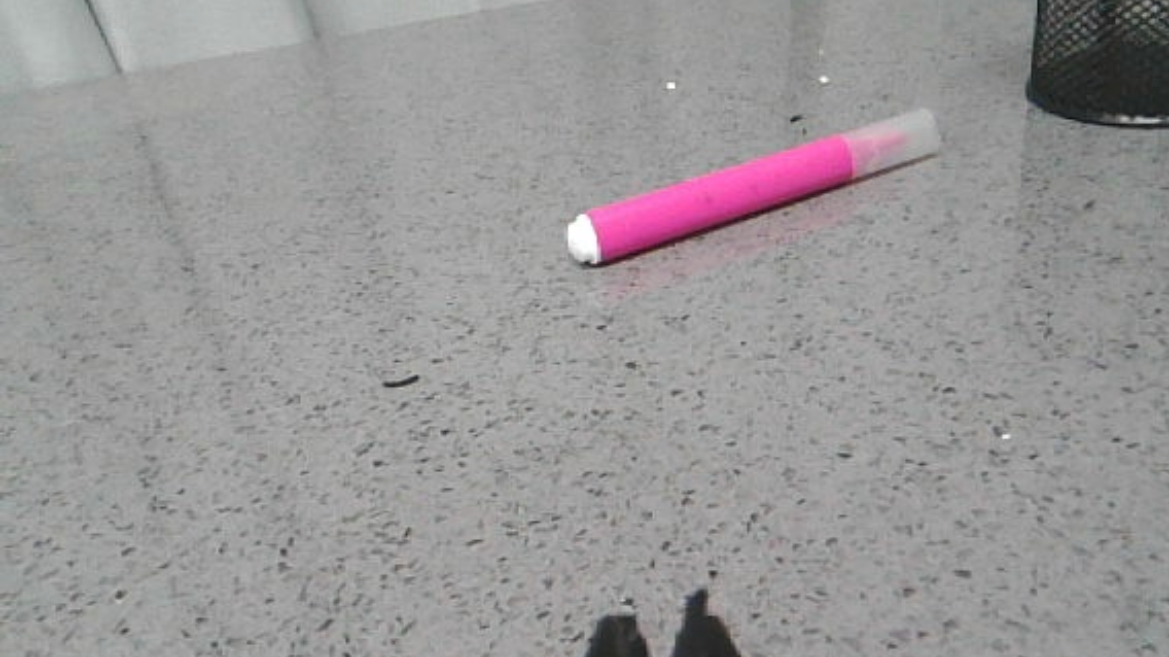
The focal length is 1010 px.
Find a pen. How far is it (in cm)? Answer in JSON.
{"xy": [752, 188], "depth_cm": 31.8}
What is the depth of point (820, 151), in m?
0.329
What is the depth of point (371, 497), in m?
0.224
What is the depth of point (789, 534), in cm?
19.9
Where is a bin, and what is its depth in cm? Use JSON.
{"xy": [1163, 31], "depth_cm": 33.2}
